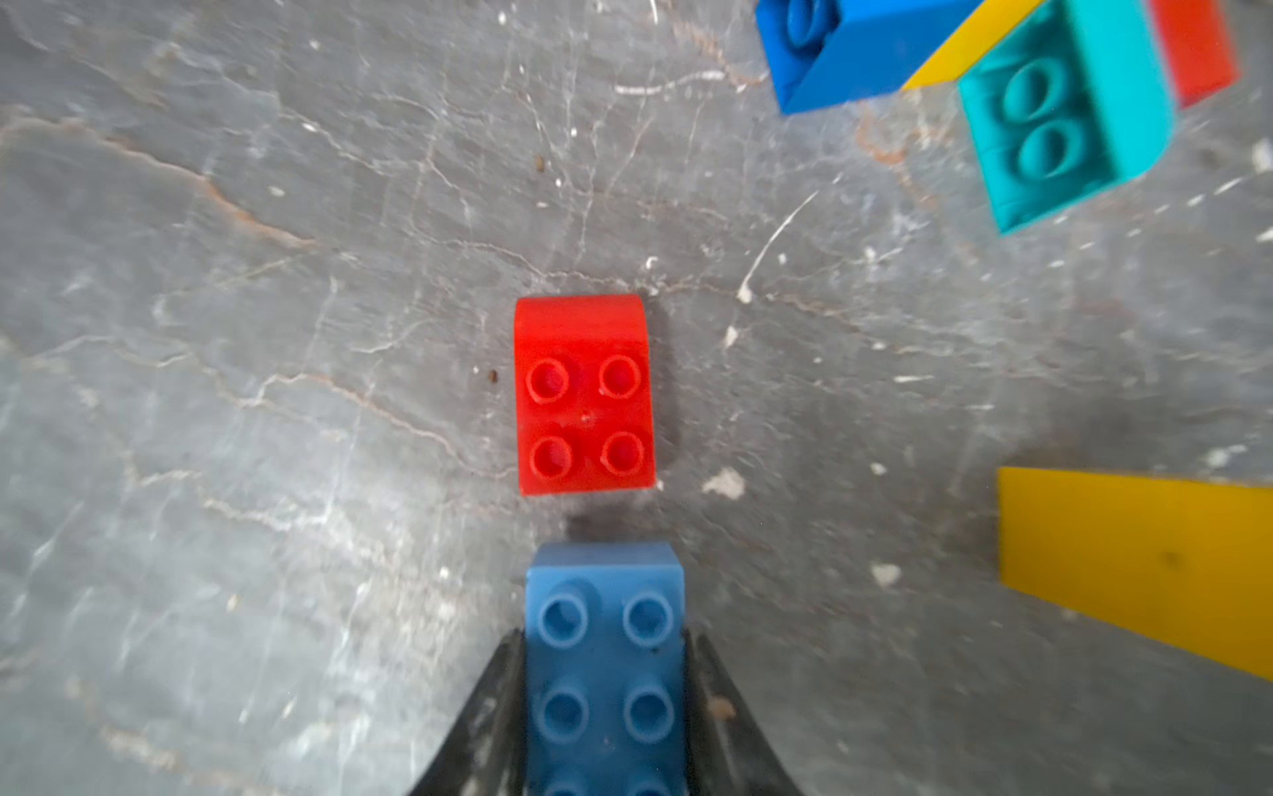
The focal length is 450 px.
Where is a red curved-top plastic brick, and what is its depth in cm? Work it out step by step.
Location: (581, 338)
Edges: (516, 397), (650, 389)
Size in the image = sqrt((650 - 516)^2 + (397 - 389)^2) = 134 px
Real size ≈ 3.0 cm
Depth = focal length * real size / size in the image = 450 * 3.0 / 134 = 10.1 cm
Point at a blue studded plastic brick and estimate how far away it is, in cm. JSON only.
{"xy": [603, 592], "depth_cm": 8.4}
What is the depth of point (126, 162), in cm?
11.6
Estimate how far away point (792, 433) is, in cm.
12.4
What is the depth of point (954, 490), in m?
0.13
